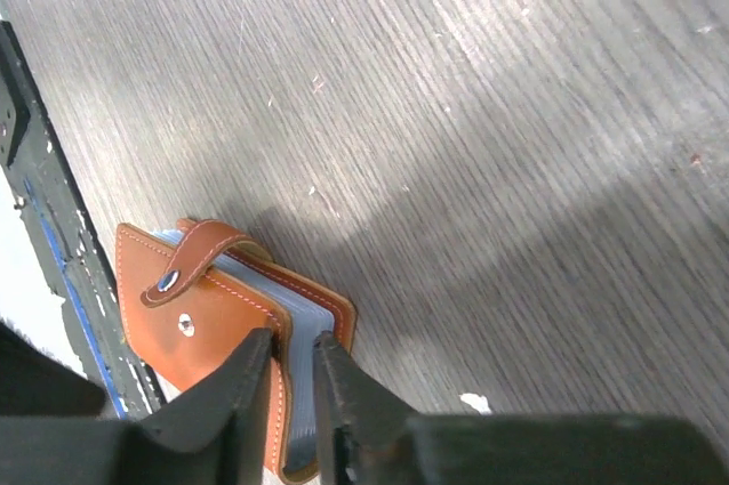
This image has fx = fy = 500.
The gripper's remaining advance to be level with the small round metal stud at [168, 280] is 2.7cm.
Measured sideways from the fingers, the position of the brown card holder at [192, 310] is 3.5cm left.
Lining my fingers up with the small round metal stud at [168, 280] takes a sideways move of 4.2cm left.
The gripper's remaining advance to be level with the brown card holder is 2.3cm.
